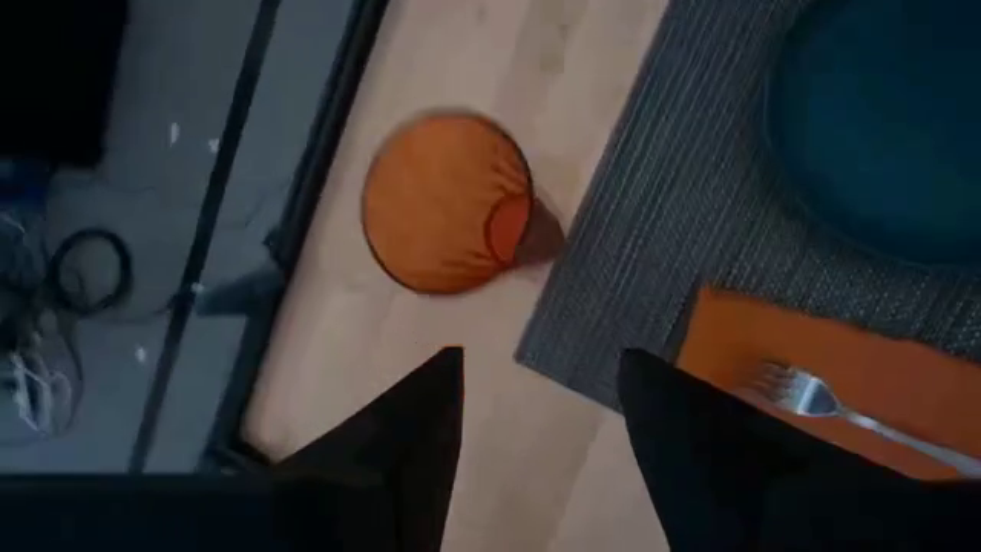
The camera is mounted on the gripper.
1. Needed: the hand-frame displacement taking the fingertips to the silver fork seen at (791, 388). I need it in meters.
right by 0.172, down by 0.110 and forward by 0.166
